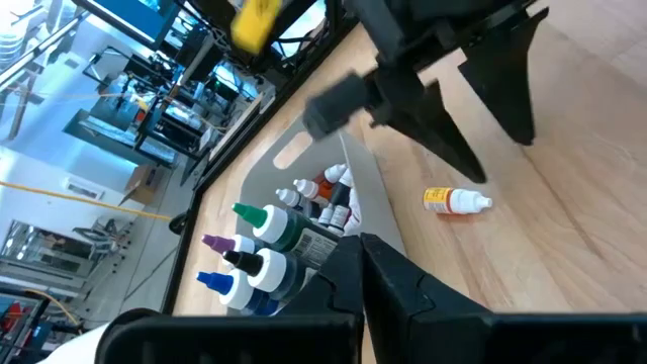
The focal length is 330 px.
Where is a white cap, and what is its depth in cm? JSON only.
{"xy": [457, 202], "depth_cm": 22.7}
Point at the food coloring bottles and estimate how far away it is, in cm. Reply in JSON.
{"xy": [293, 228], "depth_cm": 24.7}
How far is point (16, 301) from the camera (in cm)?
241.0
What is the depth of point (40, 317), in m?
2.514
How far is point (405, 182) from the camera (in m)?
0.292
